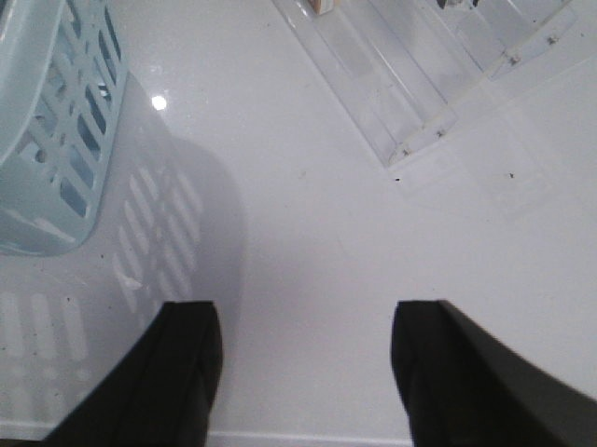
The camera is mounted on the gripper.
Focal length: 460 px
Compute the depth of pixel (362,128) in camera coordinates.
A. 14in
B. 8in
A.
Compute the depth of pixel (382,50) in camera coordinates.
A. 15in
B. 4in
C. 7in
A.
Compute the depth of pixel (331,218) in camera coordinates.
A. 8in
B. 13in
B.
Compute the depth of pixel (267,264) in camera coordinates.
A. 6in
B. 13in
B.
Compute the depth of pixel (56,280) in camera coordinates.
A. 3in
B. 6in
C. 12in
C.
